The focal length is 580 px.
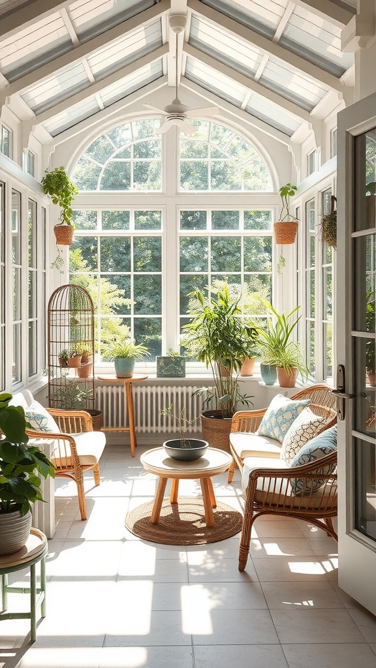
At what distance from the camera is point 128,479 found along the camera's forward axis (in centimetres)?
538

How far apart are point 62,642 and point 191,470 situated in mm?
1541

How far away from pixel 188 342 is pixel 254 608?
3.67 metres

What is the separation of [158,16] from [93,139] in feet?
6.33

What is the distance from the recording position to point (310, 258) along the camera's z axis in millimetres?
6184

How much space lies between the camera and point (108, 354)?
6.53 m

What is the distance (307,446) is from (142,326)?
368 centimetres

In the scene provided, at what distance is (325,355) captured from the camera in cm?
566

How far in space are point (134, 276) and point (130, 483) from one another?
107 inches

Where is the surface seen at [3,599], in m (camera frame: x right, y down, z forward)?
(-0.94, 1.36, 2.96)

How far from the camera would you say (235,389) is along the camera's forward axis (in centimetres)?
650

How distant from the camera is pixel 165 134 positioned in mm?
6891

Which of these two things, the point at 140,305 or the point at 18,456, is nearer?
the point at 18,456

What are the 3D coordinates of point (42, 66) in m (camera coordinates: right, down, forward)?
(-1.26, -2.32, 5.01)

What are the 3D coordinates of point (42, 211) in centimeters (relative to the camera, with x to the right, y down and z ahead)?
(-165, -139, 654)

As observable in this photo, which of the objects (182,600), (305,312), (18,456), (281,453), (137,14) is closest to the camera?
(18,456)

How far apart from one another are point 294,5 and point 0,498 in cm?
402

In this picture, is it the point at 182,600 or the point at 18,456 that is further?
the point at 182,600

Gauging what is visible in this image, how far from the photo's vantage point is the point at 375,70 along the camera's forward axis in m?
3.24

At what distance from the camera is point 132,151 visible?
22.9 feet

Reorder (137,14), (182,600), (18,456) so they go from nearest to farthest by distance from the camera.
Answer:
1. (18,456)
2. (182,600)
3. (137,14)

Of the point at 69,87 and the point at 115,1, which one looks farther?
the point at 69,87

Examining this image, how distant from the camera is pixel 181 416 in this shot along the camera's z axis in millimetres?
6746
